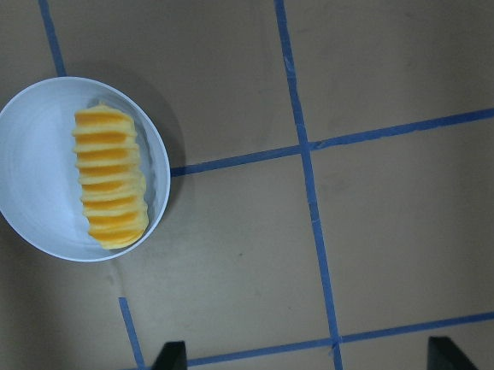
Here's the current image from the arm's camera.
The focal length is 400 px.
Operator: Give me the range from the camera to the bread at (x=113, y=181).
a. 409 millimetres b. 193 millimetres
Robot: a
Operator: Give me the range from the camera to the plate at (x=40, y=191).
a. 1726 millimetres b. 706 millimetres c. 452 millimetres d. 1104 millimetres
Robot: c
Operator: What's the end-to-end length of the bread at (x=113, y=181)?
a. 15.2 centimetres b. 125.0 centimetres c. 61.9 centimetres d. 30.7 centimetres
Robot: a
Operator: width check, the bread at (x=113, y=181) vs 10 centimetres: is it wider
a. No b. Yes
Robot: a
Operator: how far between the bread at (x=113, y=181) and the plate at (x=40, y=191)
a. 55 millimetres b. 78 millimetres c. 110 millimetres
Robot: c
